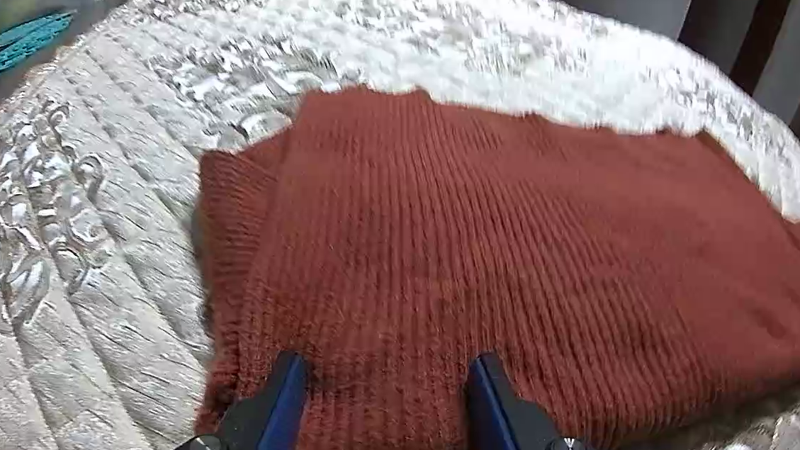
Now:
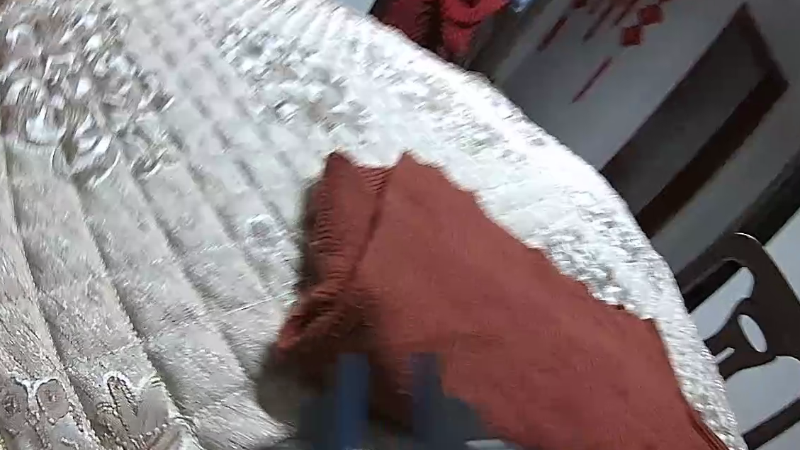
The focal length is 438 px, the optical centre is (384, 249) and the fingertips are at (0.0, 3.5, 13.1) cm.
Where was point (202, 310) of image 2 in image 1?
out of view
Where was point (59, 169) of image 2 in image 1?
[0, 321]
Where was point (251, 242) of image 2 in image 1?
[201, 337]
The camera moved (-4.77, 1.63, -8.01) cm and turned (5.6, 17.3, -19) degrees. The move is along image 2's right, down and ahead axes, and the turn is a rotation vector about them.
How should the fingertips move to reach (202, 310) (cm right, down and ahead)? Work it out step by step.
Match in image 1: out of view, so can't triangulate
Depth by eye ~ 15.5 cm
Right of the camera ~ -6.9 cm
Down from the camera ~ 2.3 cm
Offset = (right, down, depth) - fingertips = (-6.9, 2.3, 15.5) - (0.0, 3.5, 13.1) = (-6.9, -1.2, 2.4) cm
Between the fingers? no
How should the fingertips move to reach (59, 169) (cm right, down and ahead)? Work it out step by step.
Match in image 1: (0, 321)
Lens distortion: too large to triangulate
Depth by eye ~ 15.2 cm
Right of the camera ~ -14.4 cm
Down from the camera ~ -3.6 cm
Offset = (right, down, depth) - fingertips = (-14.4, -3.6, 15.2) - (0.0, 3.5, 13.1) = (-14.4, -7.1, 2.1) cm
Between the fingers? no
